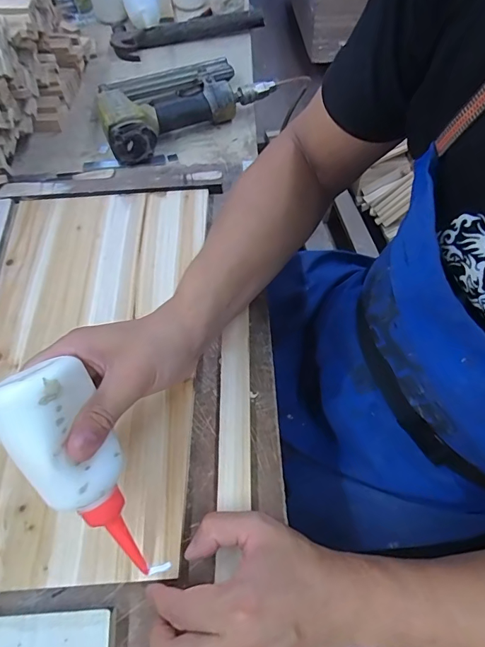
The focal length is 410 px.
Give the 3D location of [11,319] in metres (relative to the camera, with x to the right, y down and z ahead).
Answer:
(-0.241, -0.004, 0.437)

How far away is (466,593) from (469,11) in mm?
358

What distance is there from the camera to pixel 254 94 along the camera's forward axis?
62.2 cm

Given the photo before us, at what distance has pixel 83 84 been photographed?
27.18 inches

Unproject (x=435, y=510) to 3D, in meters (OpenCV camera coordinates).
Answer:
(0.193, 0.187, 0.394)

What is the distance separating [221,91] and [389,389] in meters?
0.479

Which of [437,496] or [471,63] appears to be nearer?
[471,63]

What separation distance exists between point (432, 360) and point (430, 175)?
137 mm

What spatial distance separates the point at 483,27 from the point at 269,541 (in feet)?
1.110

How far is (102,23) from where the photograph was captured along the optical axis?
0.784 metres

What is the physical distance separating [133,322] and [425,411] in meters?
0.268

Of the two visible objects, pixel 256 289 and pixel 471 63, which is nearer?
pixel 471 63

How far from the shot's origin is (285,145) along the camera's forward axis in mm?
398

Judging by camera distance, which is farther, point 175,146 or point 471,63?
point 175,146

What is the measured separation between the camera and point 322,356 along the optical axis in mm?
488

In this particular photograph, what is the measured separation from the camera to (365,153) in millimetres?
378

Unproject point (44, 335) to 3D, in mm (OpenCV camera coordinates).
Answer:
(-202, 13, 423)

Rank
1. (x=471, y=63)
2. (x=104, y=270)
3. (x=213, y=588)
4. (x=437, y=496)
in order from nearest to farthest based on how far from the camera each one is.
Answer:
(x=471, y=63), (x=213, y=588), (x=437, y=496), (x=104, y=270)

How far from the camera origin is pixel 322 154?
0.382 metres

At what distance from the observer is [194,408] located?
38.2cm

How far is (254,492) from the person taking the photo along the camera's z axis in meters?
0.338

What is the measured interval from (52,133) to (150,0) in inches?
13.45

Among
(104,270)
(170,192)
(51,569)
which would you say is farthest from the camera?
(170,192)
